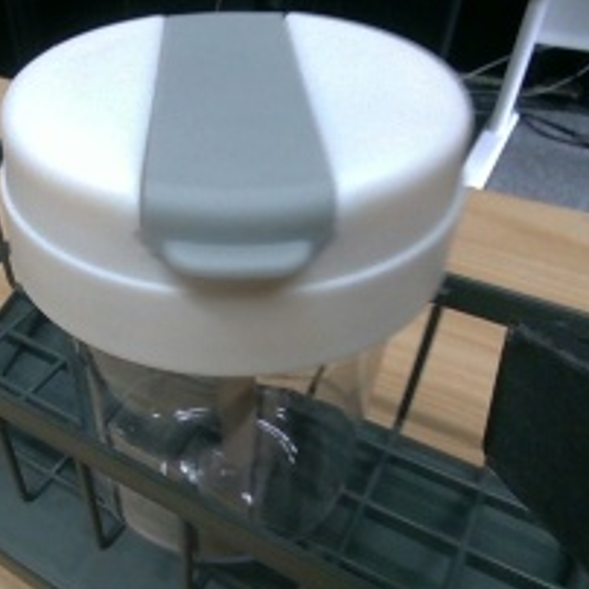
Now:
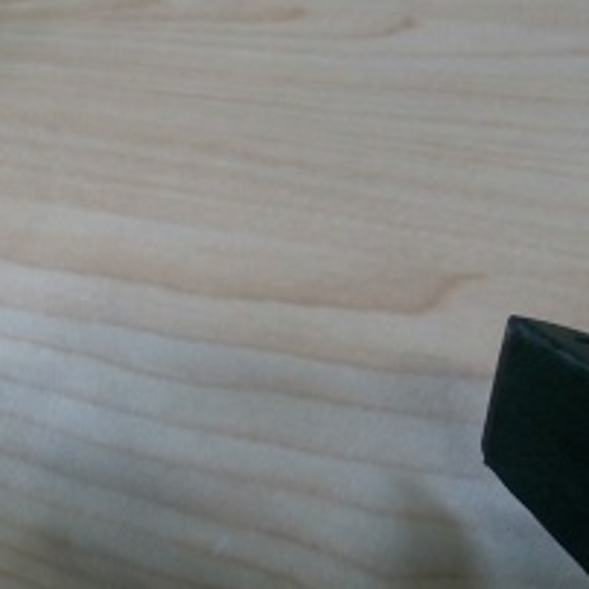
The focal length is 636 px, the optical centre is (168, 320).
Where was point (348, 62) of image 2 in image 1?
out of view
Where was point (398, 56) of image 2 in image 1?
out of view
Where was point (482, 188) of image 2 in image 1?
out of view
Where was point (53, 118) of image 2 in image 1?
out of view
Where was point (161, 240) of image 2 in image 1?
out of view
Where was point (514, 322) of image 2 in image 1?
on the gripper
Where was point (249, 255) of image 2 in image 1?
out of view
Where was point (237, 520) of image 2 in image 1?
out of view
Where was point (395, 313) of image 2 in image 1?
out of view
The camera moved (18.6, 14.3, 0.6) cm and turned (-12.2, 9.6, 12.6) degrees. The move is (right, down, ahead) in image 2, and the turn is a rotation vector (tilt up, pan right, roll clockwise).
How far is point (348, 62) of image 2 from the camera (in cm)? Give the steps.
Same point in image 1: out of view, so can't triangulate
Depth: about 18.1 cm
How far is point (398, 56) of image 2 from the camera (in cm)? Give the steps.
Same point in image 1: out of view, so can't triangulate
Depth: about 18.2 cm
